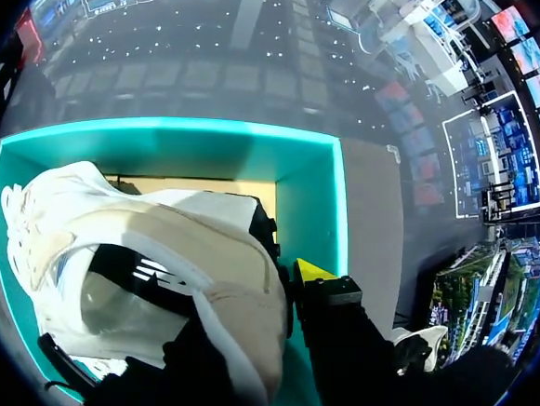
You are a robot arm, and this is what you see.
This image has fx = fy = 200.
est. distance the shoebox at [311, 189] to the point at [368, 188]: 20.6 cm.
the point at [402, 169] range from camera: 36.6 cm.
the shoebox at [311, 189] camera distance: 16.7 cm.
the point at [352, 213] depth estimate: 30.3 cm.
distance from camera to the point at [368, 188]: 31.9 cm.
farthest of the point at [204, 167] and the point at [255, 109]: The point at [255, 109].
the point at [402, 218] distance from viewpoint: 34.5 cm.
